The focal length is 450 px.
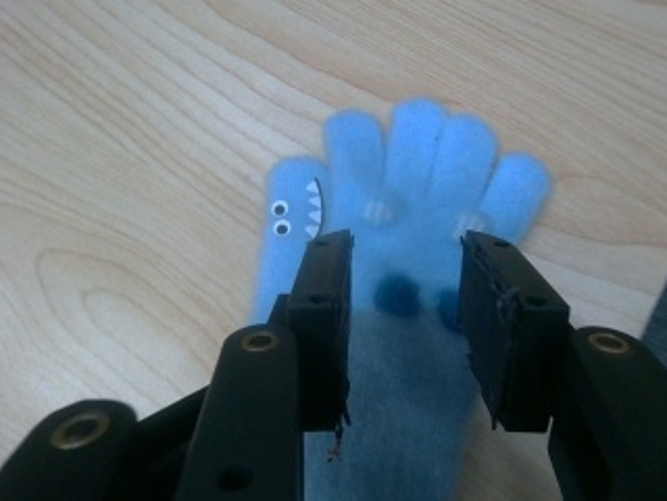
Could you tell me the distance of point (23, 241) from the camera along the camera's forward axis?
0.153m

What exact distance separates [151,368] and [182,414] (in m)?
0.073

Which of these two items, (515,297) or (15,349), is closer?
(515,297)

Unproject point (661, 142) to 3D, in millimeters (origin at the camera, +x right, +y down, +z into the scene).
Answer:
(118, -39, 155)

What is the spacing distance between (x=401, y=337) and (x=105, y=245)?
100mm

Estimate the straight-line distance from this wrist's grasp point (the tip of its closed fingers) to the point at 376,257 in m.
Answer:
0.022

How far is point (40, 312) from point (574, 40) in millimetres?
213

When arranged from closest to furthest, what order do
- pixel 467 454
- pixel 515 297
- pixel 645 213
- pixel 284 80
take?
pixel 515 297, pixel 467 454, pixel 645 213, pixel 284 80

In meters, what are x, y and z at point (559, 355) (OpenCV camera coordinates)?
(0.036, 0.017, 0.070)

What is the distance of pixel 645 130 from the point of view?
157 millimetres

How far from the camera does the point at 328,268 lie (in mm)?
87

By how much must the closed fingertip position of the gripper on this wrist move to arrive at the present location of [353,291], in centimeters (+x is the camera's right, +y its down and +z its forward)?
(-1.0, 0.5, 1.9)

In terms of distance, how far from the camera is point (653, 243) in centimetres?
14.1

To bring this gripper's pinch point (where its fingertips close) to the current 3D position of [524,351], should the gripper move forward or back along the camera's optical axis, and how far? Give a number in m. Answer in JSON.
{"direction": "back", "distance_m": 0.041}

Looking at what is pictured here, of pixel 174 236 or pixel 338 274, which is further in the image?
pixel 174 236

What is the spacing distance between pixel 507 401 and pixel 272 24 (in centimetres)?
16.7

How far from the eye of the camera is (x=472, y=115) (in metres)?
0.161

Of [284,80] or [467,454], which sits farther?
[284,80]

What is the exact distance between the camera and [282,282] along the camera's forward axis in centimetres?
13.4

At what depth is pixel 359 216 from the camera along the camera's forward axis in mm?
139

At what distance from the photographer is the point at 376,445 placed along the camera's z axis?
0.111 m

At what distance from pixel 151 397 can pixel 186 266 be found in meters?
0.040

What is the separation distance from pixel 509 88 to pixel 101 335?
0.534 ft

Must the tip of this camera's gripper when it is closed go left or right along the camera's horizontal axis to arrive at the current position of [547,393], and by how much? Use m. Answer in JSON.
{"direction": "right", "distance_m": 0.019}

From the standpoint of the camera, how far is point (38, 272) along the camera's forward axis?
14.9 cm

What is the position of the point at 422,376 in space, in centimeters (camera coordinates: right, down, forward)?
(2.3, 3.3, 11.8)

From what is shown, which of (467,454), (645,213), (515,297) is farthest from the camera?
(645,213)
